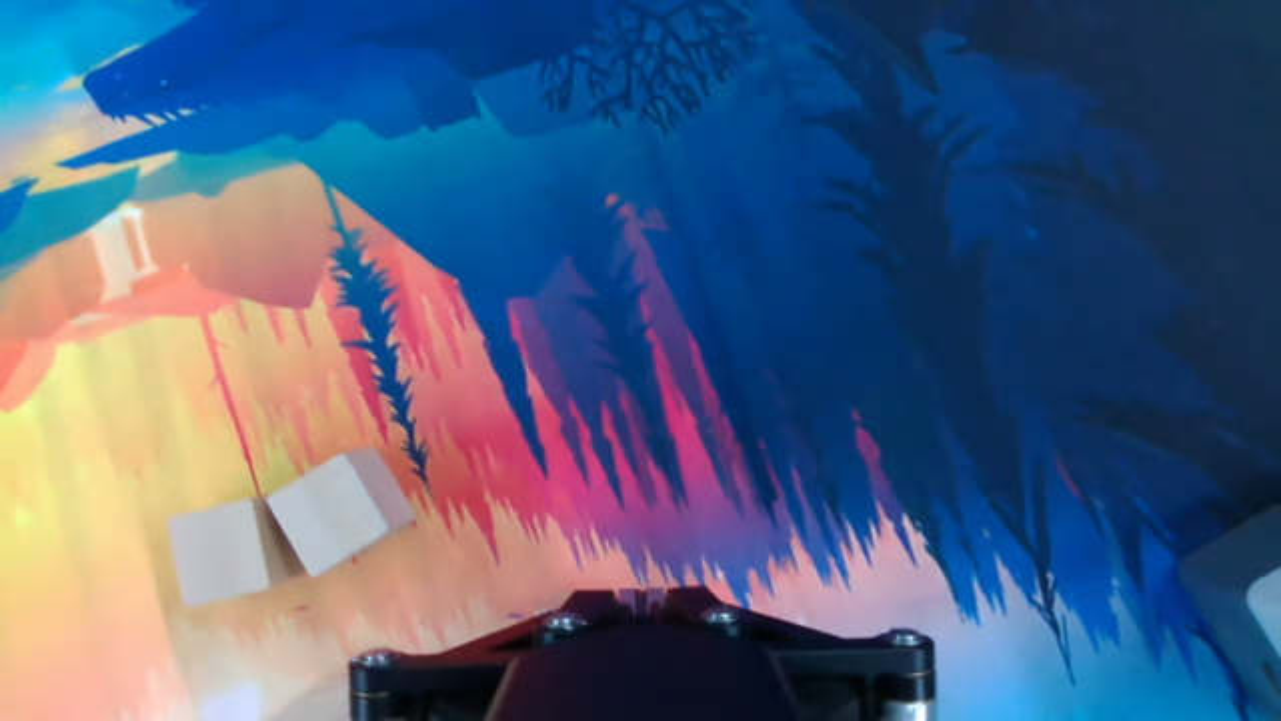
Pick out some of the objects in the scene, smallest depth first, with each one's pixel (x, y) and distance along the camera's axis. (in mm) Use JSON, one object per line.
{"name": "white cube", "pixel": [349, 503], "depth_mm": 295}
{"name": "white cube", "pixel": [233, 549], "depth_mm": 298}

